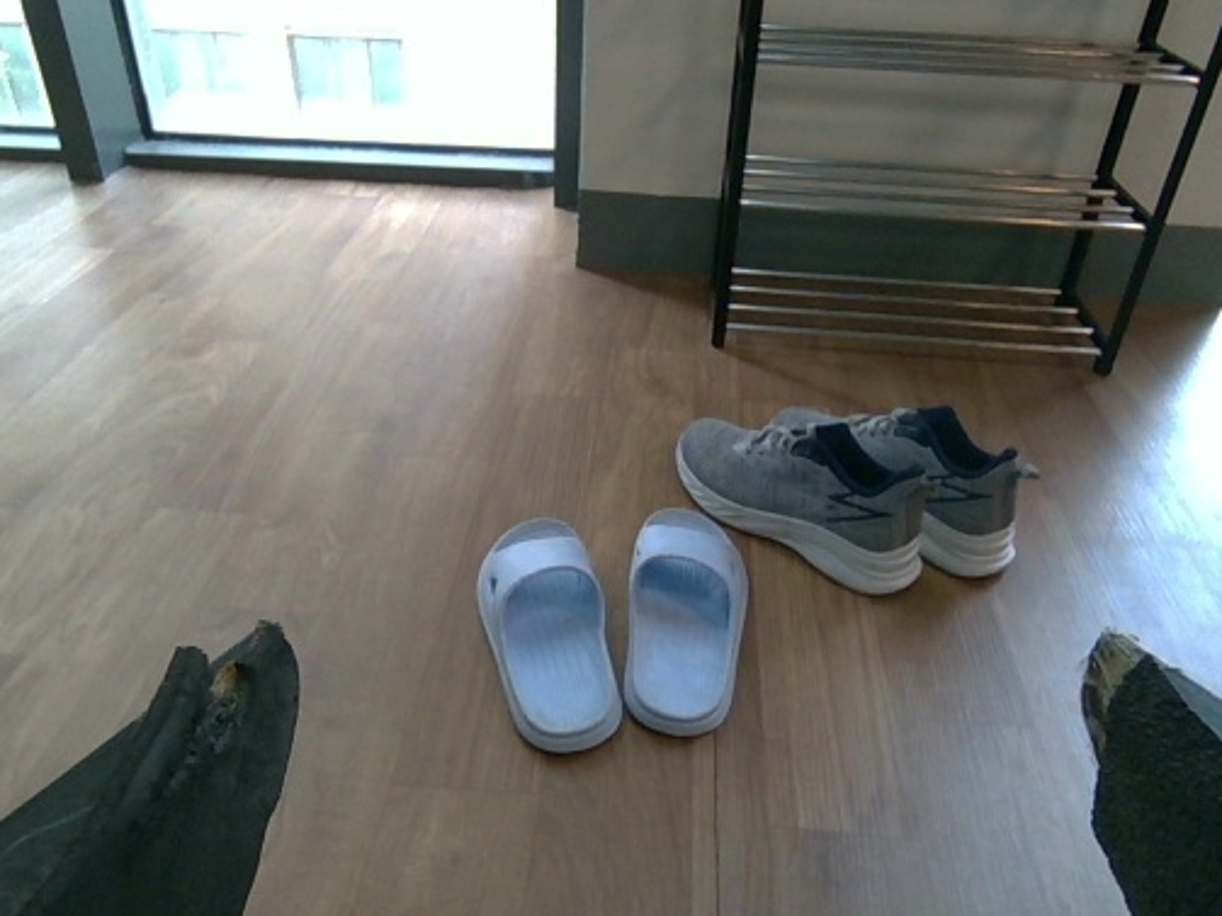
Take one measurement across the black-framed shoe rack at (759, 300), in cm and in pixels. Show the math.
True size ≈ 54.4 cm
Edge pixels: (733, 82), (1204, 115)
Size in the image = √((1204 - 733)² + (115 - 82)²) = 472 px
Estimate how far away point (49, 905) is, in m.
0.063
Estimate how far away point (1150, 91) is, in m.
1.196
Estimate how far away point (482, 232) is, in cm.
151.9
